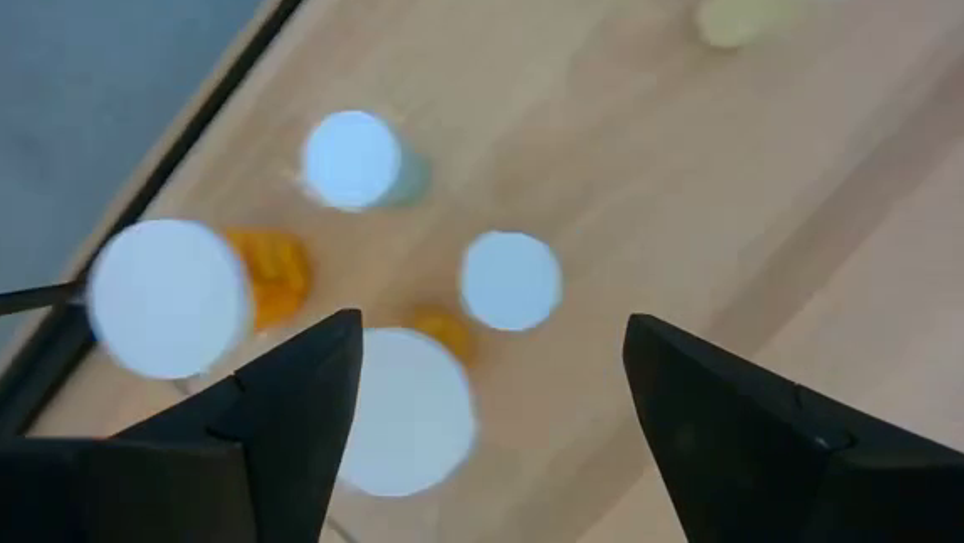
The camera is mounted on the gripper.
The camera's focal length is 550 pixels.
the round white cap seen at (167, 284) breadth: 46mm
